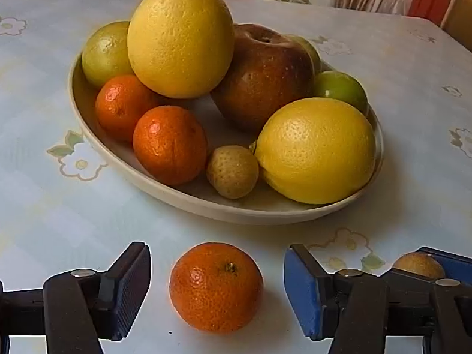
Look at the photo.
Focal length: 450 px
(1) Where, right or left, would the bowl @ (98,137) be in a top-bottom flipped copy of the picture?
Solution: left
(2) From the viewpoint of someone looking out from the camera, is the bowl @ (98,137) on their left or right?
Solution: left
